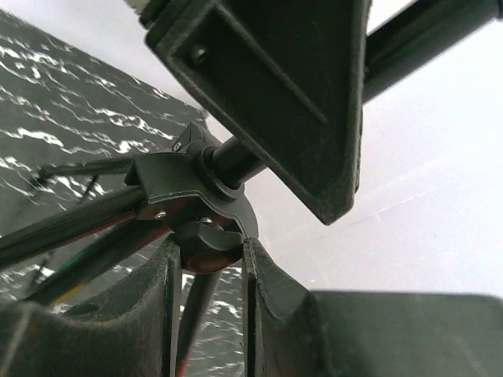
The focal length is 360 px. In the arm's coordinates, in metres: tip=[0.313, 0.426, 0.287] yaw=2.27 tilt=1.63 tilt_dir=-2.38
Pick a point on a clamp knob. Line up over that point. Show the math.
Clamp knob: pixel (210, 246)
Where the gripper would land: (213, 242)
Offset right in the image: about -0.011 m
Offset up in the image: about -0.014 m
Image right, in the arm's axes = (cos(yaw), sin(yaw)) = (cos(2.27), sin(2.27)) = (-0.644, 0.765)
Image up, in the arm's axes = (-sin(yaw), cos(yaw)) = (-0.765, -0.644)
Move = offset right * image right + offset up * image up = -0.011 * (-0.644, 0.765) + (-0.014) * (-0.765, -0.644) = (0.018, 0.001) m
Goal = tip + move = (0.313, 0.426) + (0.018, 0.001) = (0.331, 0.427) m
Length of the move = sqrt(0.018^2 + 0.001^2) = 0.018 m
Already lined up (within 0.02 m)? 0.018 < 0.02, so yes
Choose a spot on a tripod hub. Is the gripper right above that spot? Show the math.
Tripod hub: pixel (191, 185)
Where the gripper would land: (213, 242)
Offset right in the image: about -0.024 m
Offset up in the image: about 0.007 m
Image right, in the arm's axes = (cos(yaw), sin(yaw)) = (cos(2.27), sin(2.27)) = (-0.644, 0.765)
Image up, in the arm's axes = (-sin(yaw), cos(yaw)) = (-0.765, -0.644)
Move = offset right * image right + offset up * image up = -0.024 * (-0.644, 0.765) + 0.007 * (-0.765, -0.644) = (0.010, -0.023) m
Goal = tip + move = (0.313, 0.426) + (0.010, -0.023) = (0.323, 0.403) m
Length of the move = sqrt(0.010^2 + (-0.023)^2) = 0.025 m
Lined up (within 0.02 m)? 0.025 >= 0.02, so no
